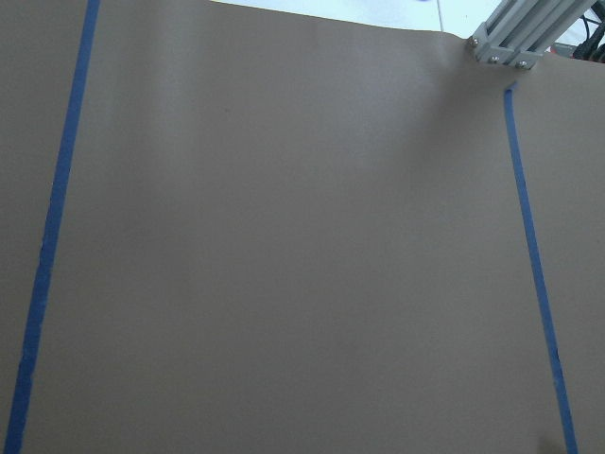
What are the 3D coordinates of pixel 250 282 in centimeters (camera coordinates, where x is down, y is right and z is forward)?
(4.0, -3.9, 33.3)

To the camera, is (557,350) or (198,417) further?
(557,350)

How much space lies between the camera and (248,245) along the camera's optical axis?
342mm

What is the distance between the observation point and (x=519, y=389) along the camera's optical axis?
346 mm

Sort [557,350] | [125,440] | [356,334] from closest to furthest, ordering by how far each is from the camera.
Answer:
[125,440] < [356,334] < [557,350]

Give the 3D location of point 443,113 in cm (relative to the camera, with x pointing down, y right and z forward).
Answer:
(-11.2, 13.5, 42.3)

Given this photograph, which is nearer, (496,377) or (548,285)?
(496,377)

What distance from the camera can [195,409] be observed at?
0.977ft

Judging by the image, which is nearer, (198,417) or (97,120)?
(198,417)

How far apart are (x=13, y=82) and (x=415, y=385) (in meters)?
0.390

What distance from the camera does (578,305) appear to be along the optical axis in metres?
0.386

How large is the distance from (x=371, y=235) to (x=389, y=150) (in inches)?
3.31

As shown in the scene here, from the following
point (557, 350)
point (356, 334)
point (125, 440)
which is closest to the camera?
point (125, 440)

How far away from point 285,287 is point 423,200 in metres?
0.146

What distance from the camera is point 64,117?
344 mm

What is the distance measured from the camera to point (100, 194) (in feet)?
1.086

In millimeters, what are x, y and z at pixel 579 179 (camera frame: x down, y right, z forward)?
(-50, 272, 433)

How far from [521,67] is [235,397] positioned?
428mm

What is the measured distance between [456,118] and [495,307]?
0.182m

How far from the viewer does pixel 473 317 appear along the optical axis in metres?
0.360

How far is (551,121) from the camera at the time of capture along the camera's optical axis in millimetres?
449

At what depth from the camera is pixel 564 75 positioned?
47.4cm

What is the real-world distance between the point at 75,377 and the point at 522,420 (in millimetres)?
326
